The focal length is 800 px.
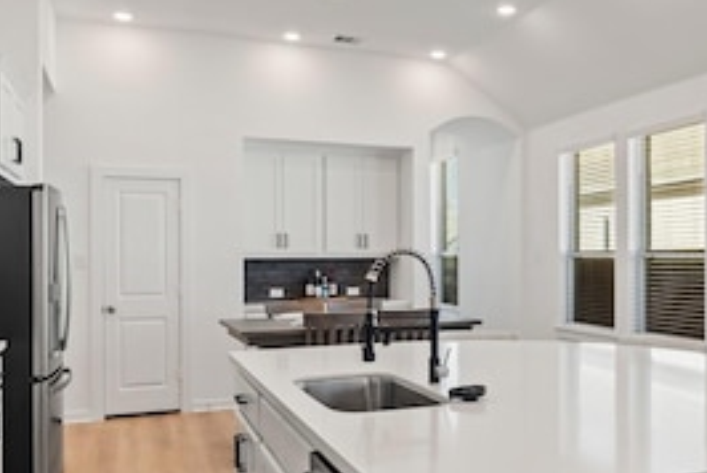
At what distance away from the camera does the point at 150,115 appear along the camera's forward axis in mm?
6804

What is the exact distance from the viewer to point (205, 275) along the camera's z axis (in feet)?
22.6

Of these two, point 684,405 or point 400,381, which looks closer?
point 684,405

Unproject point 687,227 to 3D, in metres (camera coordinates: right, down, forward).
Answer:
(2.53, -0.07, 5.84)

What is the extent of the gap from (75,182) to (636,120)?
4452mm

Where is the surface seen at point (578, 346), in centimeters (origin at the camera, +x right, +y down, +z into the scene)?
(100, 49, 345)

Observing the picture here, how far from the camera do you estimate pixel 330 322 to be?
4.48 m

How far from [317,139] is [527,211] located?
2202 millimetres

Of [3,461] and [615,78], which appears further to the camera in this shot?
[615,78]

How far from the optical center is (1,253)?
432cm

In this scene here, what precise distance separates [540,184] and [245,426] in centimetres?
511

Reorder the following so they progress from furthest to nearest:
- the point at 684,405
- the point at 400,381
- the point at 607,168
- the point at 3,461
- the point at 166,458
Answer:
the point at 607,168, the point at 166,458, the point at 3,461, the point at 400,381, the point at 684,405

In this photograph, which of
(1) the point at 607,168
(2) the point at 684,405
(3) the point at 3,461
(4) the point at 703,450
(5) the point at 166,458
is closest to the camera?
(4) the point at 703,450

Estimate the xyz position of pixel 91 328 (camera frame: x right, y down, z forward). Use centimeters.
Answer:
(-203, 73, 661)

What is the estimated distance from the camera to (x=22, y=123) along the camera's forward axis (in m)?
5.19

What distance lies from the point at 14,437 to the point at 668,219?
4.68 m

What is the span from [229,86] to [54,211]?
109 inches

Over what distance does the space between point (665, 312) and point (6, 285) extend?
15.1 feet

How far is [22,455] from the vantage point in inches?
172

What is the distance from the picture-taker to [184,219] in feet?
22.4

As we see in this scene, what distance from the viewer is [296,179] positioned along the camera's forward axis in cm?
757

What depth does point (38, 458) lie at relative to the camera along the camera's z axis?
4386mm

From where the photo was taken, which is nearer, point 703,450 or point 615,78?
point 703,450
